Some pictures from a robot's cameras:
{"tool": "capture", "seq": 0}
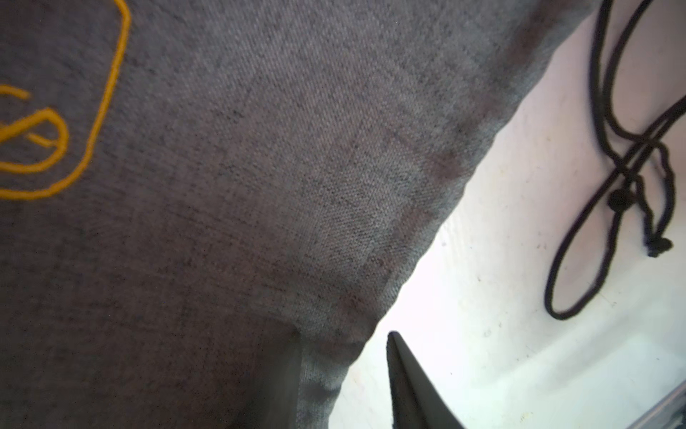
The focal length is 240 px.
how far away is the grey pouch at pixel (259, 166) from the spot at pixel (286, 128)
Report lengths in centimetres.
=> 1.4
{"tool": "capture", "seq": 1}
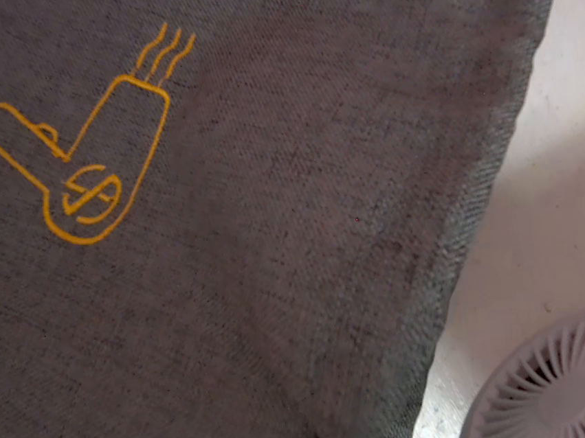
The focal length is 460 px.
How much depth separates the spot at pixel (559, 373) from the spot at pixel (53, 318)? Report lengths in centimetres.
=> 4.6
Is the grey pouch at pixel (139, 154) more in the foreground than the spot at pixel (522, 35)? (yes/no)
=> No
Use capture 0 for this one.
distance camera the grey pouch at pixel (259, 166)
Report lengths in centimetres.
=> 7.8
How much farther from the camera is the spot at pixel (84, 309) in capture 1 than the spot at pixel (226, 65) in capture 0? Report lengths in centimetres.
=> 7.7
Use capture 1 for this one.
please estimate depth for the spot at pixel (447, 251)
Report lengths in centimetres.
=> 10.6
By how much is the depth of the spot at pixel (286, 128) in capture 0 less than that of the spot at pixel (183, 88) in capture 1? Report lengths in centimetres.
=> 7.2
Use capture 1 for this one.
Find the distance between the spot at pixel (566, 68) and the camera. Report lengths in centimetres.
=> 15.7
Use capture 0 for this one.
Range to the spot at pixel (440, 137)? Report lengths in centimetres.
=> 9.0
